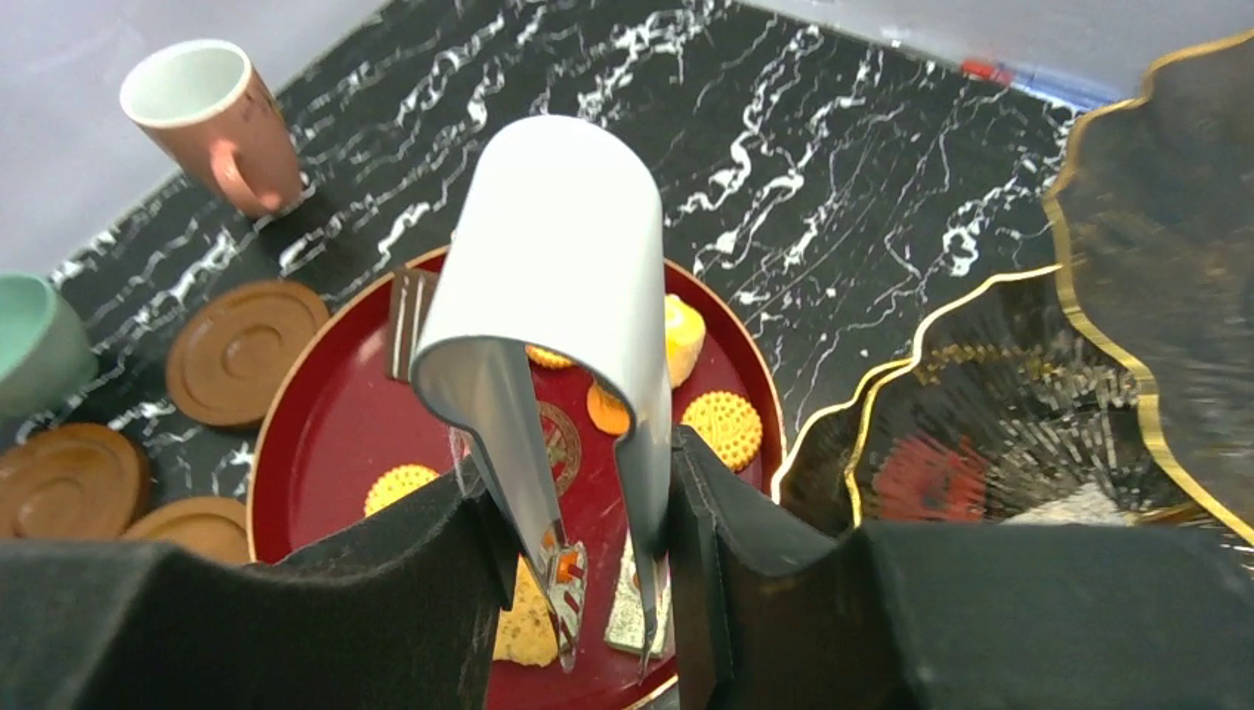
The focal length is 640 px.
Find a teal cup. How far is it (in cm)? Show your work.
Position in the image: (45, 346)
Endpoints: (48, 281), (48, 408)
Apparent size = 408 - 281 = 127 px
Actual size ~ 8.1 cm
Distance = focal length * actual size / apparent size = 640 * 8.1 / 127 = 40.8 cm
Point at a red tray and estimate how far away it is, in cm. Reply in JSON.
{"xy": [351, 425], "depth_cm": 39.6}
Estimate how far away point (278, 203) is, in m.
0.469
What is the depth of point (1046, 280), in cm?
25.2
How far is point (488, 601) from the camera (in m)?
0.104
